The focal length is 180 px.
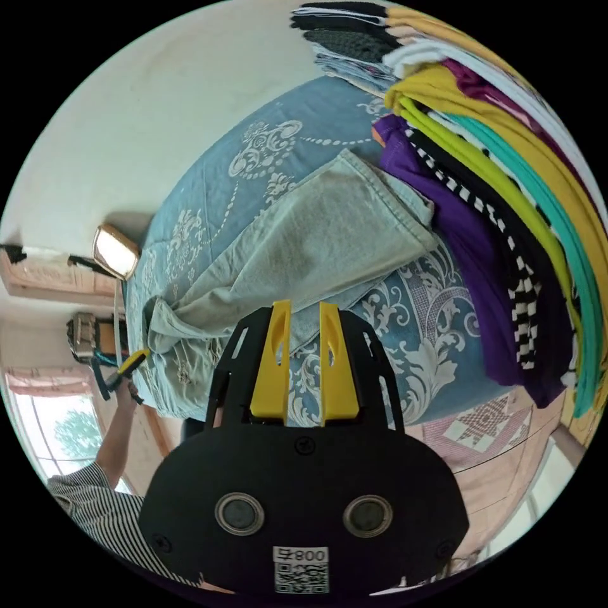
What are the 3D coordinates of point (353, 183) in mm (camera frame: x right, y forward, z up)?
(84, 270, 227)

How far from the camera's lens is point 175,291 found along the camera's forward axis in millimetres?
597

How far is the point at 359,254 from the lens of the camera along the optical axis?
0.28m

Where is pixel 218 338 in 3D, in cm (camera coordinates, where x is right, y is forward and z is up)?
(-22.7, 42.3, -7.5)

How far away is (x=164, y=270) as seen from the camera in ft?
2.22

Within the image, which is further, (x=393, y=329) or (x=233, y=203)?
(x=233, y=203)

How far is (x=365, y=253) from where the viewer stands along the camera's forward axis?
0.900ft

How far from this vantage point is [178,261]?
23.84 inches

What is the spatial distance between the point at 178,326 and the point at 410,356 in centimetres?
52.0

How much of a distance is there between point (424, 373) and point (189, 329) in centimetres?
48.5

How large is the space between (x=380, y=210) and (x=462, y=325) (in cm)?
22.6

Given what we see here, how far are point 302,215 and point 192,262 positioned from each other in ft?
1.55

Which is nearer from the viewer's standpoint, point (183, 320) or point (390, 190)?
point (390, 190)

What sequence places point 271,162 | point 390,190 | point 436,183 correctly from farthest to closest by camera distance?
point 271,162, point 390,190, point 436,183

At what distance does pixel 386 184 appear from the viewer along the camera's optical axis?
0.835 feet

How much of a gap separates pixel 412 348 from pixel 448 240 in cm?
17.0

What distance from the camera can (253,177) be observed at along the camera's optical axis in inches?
17.01

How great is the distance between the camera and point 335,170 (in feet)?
0.96

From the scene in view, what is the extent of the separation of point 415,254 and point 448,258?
0.07m

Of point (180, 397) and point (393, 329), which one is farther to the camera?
point (180, 397)

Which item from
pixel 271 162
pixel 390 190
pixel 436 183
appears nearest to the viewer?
pixel 436 183

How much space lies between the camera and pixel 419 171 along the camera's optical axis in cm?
19.1

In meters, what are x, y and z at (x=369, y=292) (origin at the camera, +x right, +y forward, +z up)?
(0.101, 0.277, 0.026)
